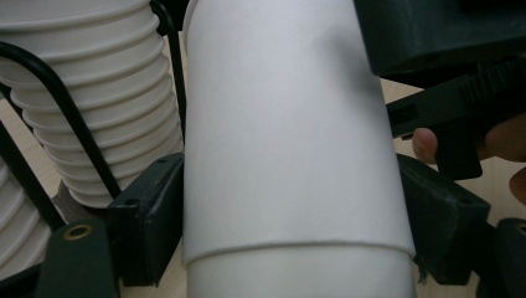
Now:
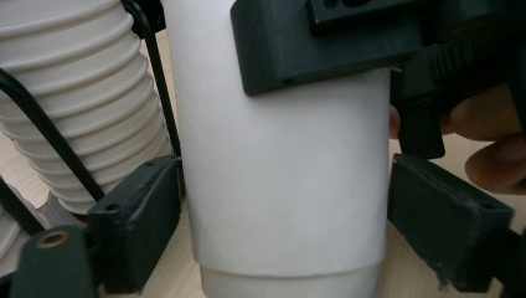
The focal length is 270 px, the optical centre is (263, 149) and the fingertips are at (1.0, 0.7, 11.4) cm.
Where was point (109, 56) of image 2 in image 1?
[136, 54]
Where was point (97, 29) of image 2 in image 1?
[127, 27]
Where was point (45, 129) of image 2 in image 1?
[73, 120]
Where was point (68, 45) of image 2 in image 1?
[102, 40]
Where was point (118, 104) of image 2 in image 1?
[141, 100]
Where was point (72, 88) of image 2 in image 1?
[101, 82]
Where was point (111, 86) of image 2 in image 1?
[136, 82]
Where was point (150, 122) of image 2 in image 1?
[167, 119]
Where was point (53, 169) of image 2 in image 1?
[72, 160]
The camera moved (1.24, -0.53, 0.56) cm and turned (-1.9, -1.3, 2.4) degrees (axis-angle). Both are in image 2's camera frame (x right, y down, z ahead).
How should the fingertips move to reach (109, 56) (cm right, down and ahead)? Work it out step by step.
Match in image 1: (136, 54)
Lens distortion: small
Corrected for the turn = (136, 54) rotated by (1.9, 1.3, -2.4) degrees = (138, 50)
Parallax in x = 138 - 109 = 29 px
Pixels from centre = 138 - 263 = -125 px
Depth = (focal length * move right - pixels from centre * move ahead) / parallax = (270 * 1.24 - (-125) * 0.56) / 29 = (334.8 - (-70)) / 29 = 404.8 / 29 = 14.0 cm
Right of the camera = (x - centre x) * depth / focal length = (109 - 263) * 14.0 / 270 = -8.0 cm
Down from the camera = (y - centre y) * depth / focal length = (56 - 149) * 14.0 / 270 = -4.8 cm
From the fingertips = (right, down, depth) - fingertips = (-8.0, -4.8, 14.0) - (1.0, 0.7, 11.4) = (-9.0, -5.5, 2.6) cm
Between the fingers? no
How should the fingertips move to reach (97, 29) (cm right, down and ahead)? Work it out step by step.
Match in image 1: (127, 27)
Lens distortion: small
Corrected for the turn = (127, 27) rotated by (1.9, 1.3, -2.4) degrees = (127, 23)
Parallax in x = 127 - 97 = 30 px
Pixels from centre = 127 - 263 = -136 px
Depth = (focal length * move right - pixels from centre * move ahead) / parallax = (270 * 1.24 - (-136) * 0.56) / 30 = (334.8 - (-76.16)) / 30 = 410.96 / 30 = 13.7 cm
Right of the camera = (x - centre x) * depth / focal length = (97 - 263) * 13.7 / 270 = -8.4 cm
Down from the camera = (y - centre y) * depth / focal length = (29 - 149) * 13.7 / 270 = -6.1 cm
From the fingertips = (right, down, depth) - fingertips = (-8.4, -6.1, 13.7) - (1.0, 0.7, 11.4) = (-9.4, -6.8, 2.3) cm
Between the fingers? no
